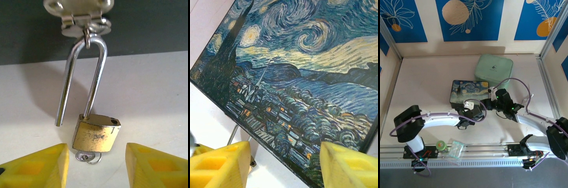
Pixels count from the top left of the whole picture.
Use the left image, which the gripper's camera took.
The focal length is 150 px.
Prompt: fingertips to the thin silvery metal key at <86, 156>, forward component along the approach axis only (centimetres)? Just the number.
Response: 2.1

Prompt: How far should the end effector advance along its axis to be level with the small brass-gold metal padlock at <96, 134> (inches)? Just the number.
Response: 0.6

